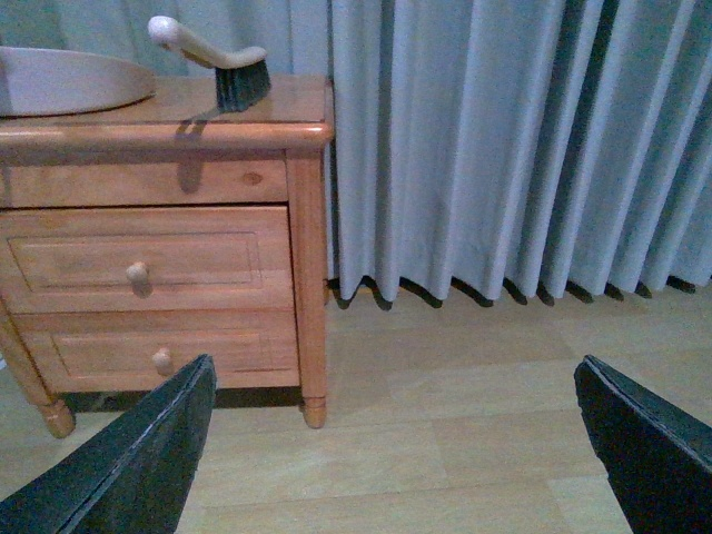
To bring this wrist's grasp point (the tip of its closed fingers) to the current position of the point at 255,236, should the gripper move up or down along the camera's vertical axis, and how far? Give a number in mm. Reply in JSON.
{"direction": "up", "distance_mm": 66}

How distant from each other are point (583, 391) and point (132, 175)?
20.06 inches

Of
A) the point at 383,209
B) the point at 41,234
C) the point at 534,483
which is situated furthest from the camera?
the point at 383,209

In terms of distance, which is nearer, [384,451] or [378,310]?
[384,451]

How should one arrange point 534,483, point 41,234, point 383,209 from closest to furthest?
point 41,234, point 534,483, point 383,209

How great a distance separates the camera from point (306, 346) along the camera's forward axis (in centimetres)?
63.1

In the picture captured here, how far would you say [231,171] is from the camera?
49.3cm

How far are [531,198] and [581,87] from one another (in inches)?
8.41

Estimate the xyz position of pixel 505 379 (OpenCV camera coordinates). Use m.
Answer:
(0.291, 0.210, 0.857)

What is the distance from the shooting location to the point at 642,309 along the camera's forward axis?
3.402ft

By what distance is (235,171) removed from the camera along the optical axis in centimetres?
49.3

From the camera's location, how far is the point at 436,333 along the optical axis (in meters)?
0.975

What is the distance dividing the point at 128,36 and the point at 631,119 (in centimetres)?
88.8

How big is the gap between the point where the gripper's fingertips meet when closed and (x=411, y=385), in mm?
774

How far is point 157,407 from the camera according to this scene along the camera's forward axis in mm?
80

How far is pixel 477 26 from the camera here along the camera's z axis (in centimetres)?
73.8

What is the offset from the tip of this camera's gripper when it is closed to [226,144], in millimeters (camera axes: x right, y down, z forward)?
(-144, -157, 363)

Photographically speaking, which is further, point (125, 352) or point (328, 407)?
point (328, 407)

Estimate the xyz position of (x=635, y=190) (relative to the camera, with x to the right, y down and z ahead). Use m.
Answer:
(0.569, -0.165, 0.892)

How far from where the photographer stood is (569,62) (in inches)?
29.77

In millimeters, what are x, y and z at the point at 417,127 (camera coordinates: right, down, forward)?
(113, -265, 811)

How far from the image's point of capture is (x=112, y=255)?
539 millimetres

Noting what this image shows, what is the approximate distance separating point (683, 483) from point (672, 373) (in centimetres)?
99.5

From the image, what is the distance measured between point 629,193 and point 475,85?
37.2 cm

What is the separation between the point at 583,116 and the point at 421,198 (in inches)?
13.10

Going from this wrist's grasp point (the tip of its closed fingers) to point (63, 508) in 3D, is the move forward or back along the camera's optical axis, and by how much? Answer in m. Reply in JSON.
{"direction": "back", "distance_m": 0.041}

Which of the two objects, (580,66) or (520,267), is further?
(520,267)
